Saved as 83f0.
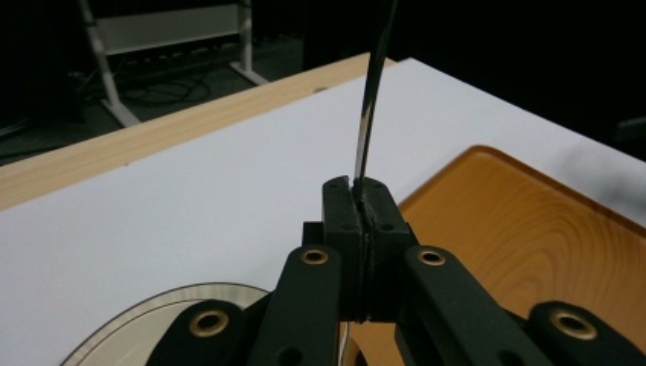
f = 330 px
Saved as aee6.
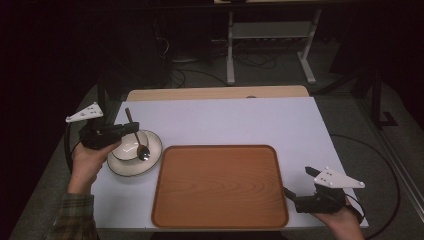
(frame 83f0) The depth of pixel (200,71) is 1.8 m.
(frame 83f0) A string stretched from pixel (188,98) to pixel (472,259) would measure 1.6 m.
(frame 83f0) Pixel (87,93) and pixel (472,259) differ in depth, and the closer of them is pixel (472,259).
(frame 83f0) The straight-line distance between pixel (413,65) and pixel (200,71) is 1.5 m.
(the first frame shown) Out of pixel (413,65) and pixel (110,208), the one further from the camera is pixel (413,65).
